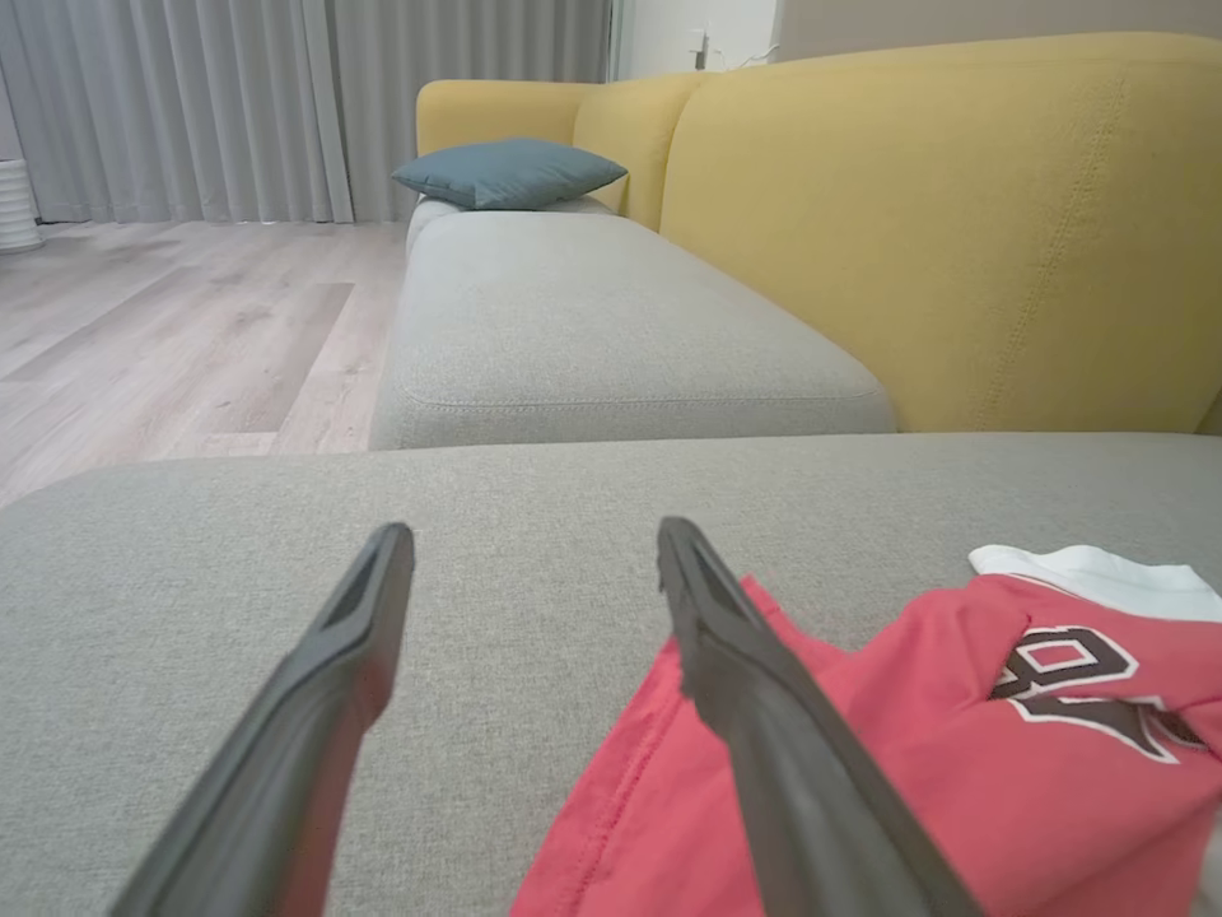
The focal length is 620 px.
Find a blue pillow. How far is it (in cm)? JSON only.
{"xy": [507, 173], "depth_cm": 155.8}
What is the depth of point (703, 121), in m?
1.271
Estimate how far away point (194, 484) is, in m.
0.399
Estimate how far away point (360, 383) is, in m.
1.483
